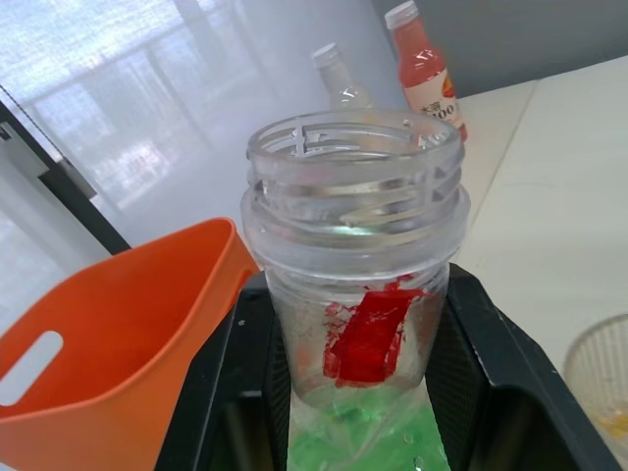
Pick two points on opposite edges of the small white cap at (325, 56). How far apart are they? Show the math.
True size ≈ 3.5 cm
Endpoints: (314, 62), (338, 50)
Size in the image = √((338 - 314)² + (62 - 50)²) = 27 px
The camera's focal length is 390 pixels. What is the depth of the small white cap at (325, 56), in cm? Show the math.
Distance = focal length × true size / size in the image = 390 × 3.5 / 27 = 50.6 cm
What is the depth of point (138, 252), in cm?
36.8
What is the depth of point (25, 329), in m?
0.36
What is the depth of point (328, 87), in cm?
54.8
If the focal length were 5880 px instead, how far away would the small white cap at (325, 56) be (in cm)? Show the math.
Distance = focal length × true size / size in the image = 5880 × 3.5 / 27 = 762.2 cm
